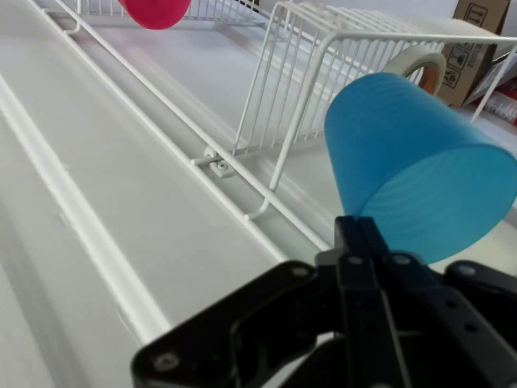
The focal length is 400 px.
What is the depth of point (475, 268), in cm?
12.0
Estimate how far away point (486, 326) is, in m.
0.09
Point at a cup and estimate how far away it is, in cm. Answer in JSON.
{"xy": [411, 129], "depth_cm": 15.6}
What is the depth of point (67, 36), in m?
0.40
